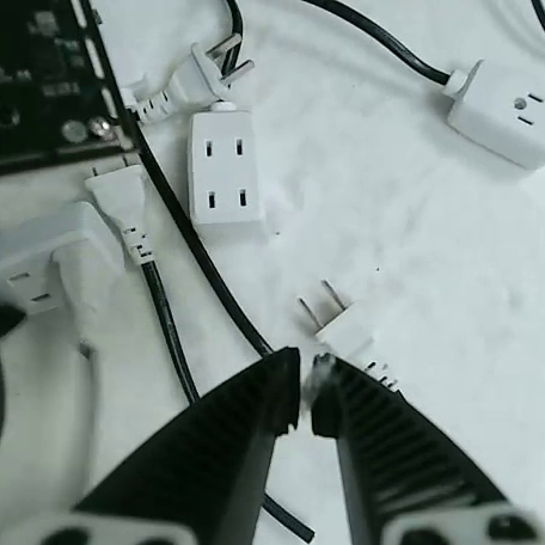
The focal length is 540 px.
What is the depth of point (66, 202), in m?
0.222
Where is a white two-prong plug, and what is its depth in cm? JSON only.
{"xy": [346, 325], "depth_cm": 21.7}
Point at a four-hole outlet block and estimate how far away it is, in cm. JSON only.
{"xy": [225, 166], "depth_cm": 21.4}
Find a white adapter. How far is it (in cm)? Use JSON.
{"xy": [32, 257], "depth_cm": 17.6}
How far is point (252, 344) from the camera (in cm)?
21.8
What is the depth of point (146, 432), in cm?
21.1
